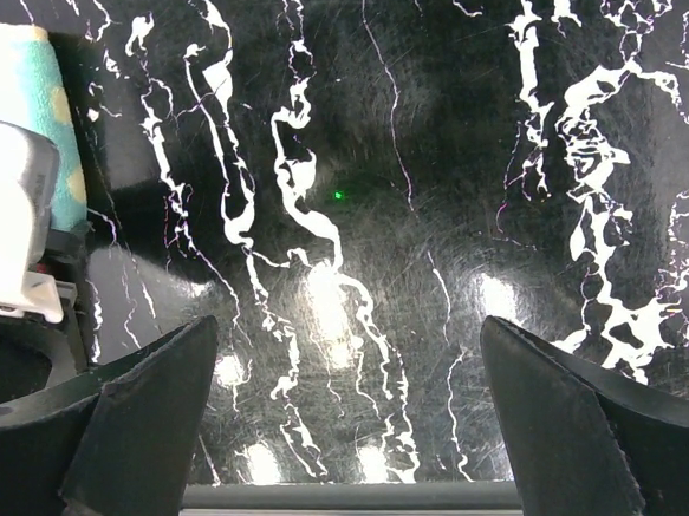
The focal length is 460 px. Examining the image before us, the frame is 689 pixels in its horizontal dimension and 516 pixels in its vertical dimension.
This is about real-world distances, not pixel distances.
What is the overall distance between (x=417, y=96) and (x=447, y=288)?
96 millimetres

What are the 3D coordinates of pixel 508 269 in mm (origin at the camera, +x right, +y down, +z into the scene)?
(82, 6, 229)

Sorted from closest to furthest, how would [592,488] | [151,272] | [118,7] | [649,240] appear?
1. [592,488]
2. [649,240]
3. [118,7]
4. [151,272]

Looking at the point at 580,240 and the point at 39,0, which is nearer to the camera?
the point at 580,240

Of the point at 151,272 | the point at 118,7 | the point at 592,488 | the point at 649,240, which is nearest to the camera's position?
the point at 592,488

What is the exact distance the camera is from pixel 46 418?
0.07m

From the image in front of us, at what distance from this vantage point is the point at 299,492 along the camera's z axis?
313 millimetres

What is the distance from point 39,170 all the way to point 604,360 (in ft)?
0.83

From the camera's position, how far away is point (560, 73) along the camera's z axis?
0.20m

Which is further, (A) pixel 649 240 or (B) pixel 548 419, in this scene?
(A) pixel 649 240

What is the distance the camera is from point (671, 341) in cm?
22.0

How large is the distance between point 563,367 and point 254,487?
0.936ft

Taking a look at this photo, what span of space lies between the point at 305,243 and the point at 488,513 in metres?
0.21

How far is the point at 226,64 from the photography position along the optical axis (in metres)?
0.23

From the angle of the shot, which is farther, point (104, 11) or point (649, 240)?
point (104, 11)

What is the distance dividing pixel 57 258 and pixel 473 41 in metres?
0.19

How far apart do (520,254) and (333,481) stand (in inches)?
7.54

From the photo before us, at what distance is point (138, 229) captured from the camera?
274 mm

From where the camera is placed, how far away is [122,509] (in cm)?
8.9

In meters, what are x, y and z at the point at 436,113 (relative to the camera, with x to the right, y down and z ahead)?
(0.043, -0.067, 0.214)

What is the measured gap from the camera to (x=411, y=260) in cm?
24.0

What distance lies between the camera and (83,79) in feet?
0.83

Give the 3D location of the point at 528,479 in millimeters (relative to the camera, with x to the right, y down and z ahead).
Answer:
(44, 54, 109)
